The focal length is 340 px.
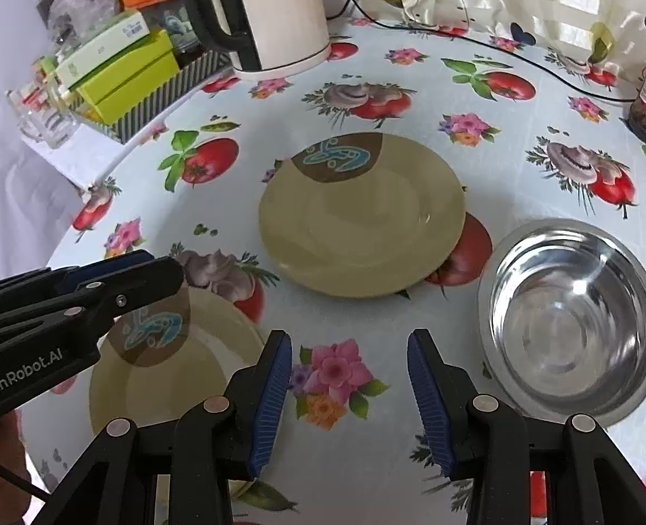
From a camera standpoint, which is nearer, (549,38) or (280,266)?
(280,266)

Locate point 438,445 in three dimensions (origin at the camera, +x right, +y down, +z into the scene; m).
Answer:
(0.029, 0.048, 0.075)

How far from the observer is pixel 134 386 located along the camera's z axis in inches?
8.14

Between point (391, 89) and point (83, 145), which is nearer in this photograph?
point (391, 89)

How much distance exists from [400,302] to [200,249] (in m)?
0.164

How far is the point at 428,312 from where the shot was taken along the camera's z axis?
0.204 m

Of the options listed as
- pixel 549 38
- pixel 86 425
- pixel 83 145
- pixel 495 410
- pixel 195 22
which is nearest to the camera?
pixel 495 410

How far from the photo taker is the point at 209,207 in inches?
11.35

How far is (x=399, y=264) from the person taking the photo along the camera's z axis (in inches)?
8.36

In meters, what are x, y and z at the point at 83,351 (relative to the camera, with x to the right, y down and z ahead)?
(-0.075, 0.028, 0.084)

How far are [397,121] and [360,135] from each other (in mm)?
58

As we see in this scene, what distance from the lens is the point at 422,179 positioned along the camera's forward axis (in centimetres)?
24.3

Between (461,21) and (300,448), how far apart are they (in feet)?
1.841

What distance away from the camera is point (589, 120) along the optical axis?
0.266m

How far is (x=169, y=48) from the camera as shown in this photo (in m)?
0.397

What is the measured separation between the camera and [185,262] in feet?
0.862

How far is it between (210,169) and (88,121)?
0.361 metres

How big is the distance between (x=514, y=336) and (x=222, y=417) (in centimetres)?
18.0

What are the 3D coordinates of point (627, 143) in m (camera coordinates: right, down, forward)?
(0.331, -0.129, 0.241)

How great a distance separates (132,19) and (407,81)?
385mm

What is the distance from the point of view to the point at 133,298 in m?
0.133

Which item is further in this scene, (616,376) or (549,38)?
(549,38)

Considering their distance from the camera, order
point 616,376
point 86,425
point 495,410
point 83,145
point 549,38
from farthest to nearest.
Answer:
point 83,145, point 549,38, point 86,425, point 616,376, point 495,410
